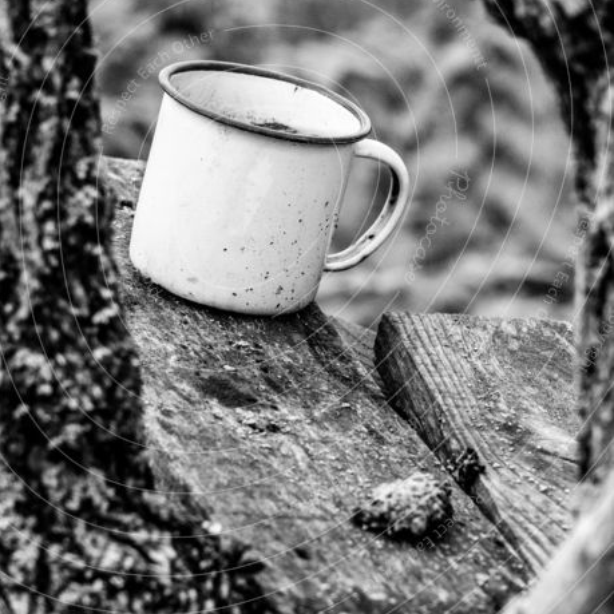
[INFO] 3D dist the mug rim at column 257, row 127 to the mug handle at column 385, row 213: 9.1 cm.
[INFO] the spot at pixel column 416, row 436 ↔ the debris on wood at column 408, row 507 distance: 6.5 cm.
[INFO] depth at the mug rim: 64.9 cm.
[INFO] farther object (the debris on wood at column 408, row 507 | the mug handle): The mug handle.
[INFO] the white enamel mug z-depth: 65.8 cm.
[INFO] the spot at pixel column 389, row 593 depth (from camera): 56.9 cm.
[INFO] the spot at pixel column 395, row 599–the white enamel mug at column 253, row 186 distance: 16.9 cm.
